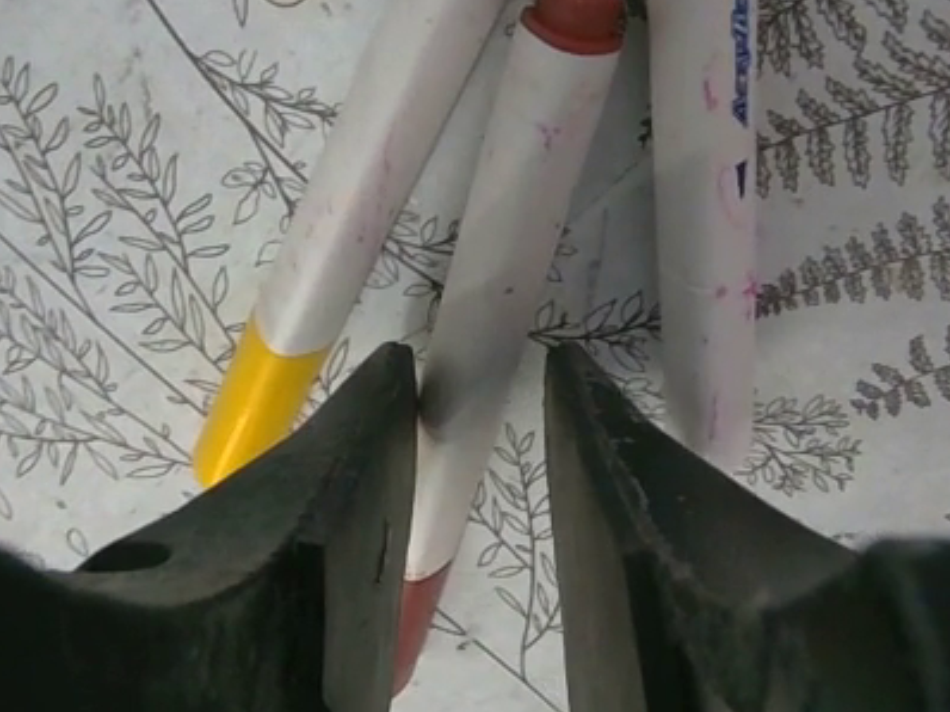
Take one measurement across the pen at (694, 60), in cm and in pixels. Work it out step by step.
Real span ≈ 1.2 cm
Opposite edges: (650, 60), (750, 60)
Apparent span = 750 - 650 = 100 px
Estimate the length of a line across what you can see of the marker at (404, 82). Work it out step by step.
Real span ≈ 1.3 cm
Opposite edges: (360, 62), (451, 104)
Apparent span = sqrt((451 - 360)^2 + (104 - 62)^2) = 100 px
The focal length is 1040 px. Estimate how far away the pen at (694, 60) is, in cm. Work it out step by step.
Distance = focal length * real span / apparent span = 1040 * 1.2 / 100 = 12.5 cm
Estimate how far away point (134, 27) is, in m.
0.140
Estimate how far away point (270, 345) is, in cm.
14.5
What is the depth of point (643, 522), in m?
0.082
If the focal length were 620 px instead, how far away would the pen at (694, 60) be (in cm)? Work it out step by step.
Distance = focal length * real span / apparent span = 620 * 1.2 / 100 = 7.4 cm
